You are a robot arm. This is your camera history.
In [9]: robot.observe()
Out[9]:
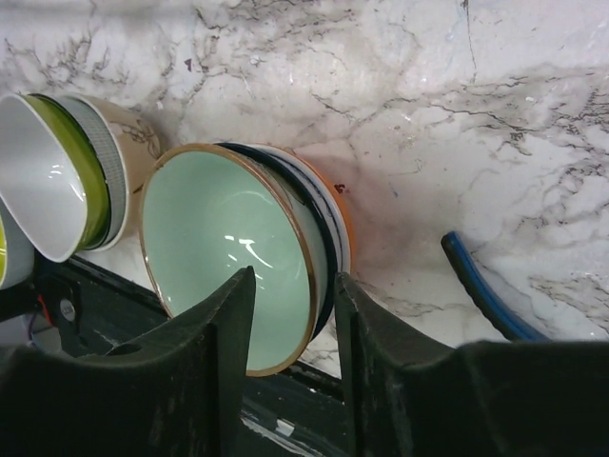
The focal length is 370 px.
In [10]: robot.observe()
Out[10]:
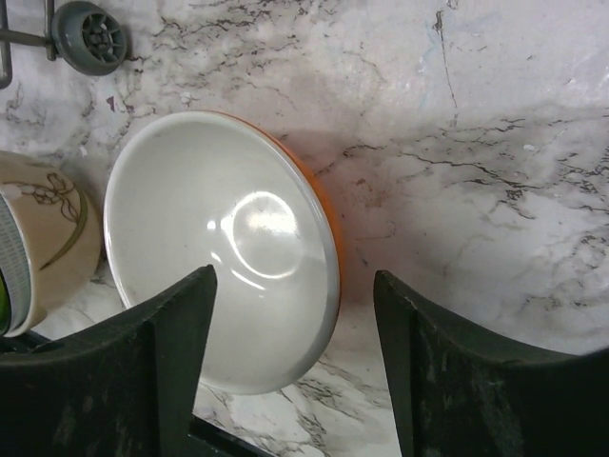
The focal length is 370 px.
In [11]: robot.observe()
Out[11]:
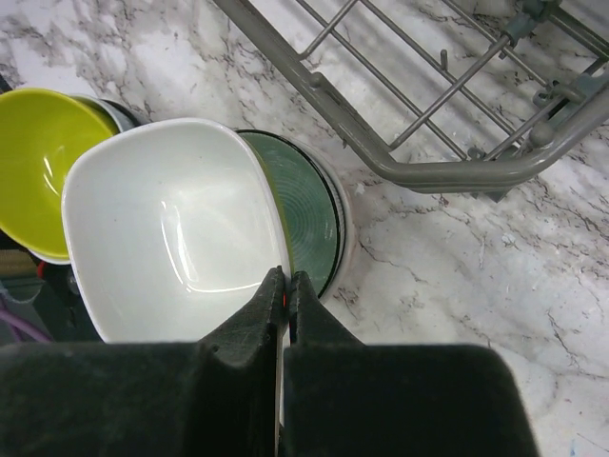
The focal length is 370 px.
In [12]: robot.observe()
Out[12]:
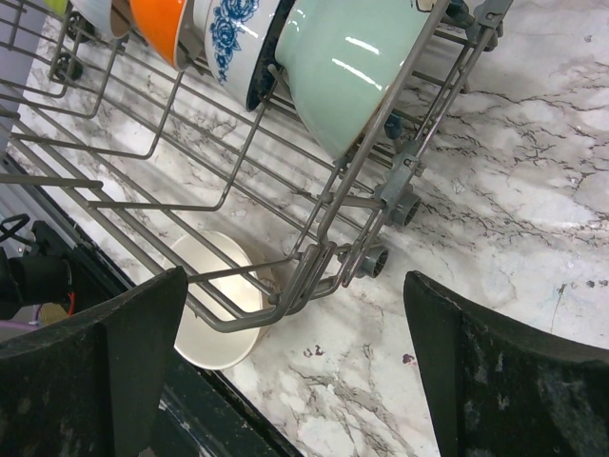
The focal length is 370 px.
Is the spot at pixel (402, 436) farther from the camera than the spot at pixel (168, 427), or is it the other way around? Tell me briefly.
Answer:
the spot at pixel (168, 427)
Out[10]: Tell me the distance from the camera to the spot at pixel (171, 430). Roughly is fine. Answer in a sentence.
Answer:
That's 4 inches.
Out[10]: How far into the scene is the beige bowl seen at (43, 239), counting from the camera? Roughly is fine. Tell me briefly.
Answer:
8 inches, roughly.
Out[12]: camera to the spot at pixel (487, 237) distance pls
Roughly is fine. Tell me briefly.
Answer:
Looks like 11 inches.
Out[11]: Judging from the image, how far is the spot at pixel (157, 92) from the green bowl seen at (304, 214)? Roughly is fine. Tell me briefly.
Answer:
Estimated: 9 inches.
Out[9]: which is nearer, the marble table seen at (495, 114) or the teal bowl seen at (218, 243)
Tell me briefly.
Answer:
The marble table.
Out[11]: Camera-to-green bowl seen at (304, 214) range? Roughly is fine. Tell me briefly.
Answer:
Somewhere near 8 inches.
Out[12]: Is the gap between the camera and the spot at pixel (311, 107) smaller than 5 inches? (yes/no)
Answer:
No.
